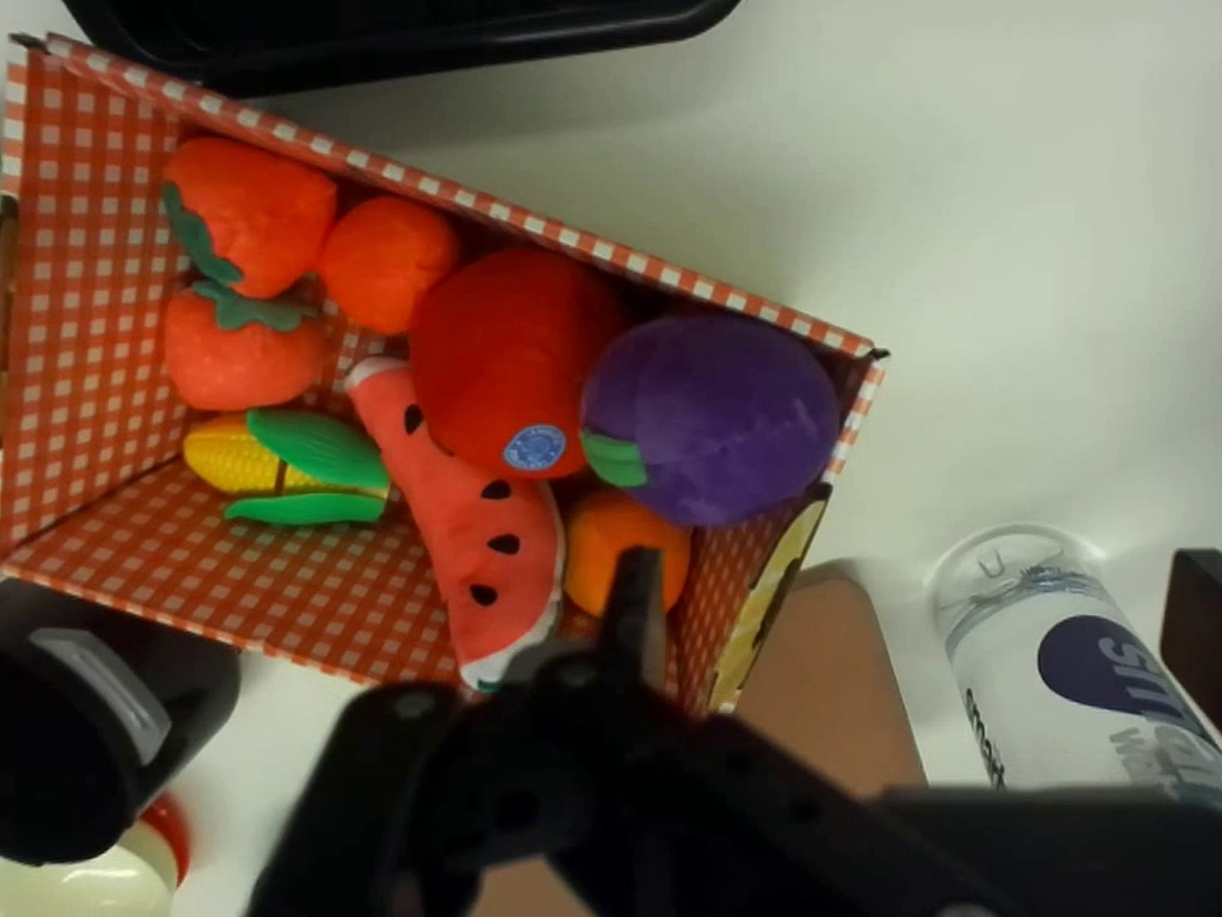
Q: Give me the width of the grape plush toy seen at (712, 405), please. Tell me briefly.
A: The breadth of the grape plush toy seen at (712, 405) is about 0.080 meters.
